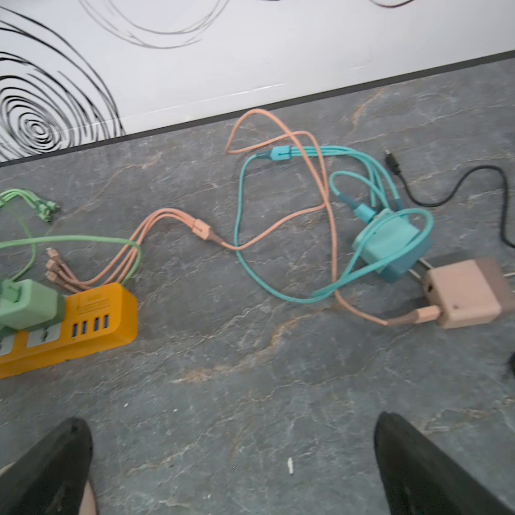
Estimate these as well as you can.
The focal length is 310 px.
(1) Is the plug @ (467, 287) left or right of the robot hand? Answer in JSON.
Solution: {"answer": "right"}
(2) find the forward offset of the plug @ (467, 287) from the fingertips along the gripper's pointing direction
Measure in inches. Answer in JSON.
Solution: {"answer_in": 4.9}
